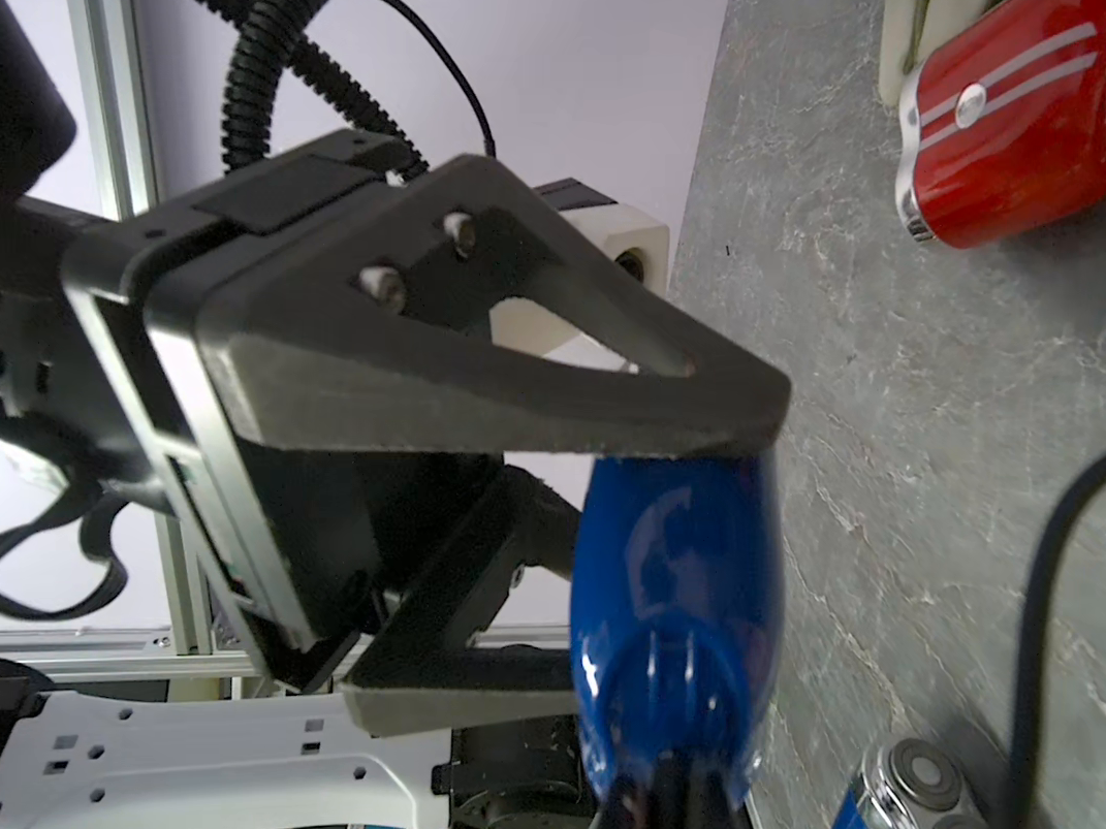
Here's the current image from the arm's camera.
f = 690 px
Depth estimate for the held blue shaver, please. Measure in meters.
0.093 m

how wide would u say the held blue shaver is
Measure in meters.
0.030 m

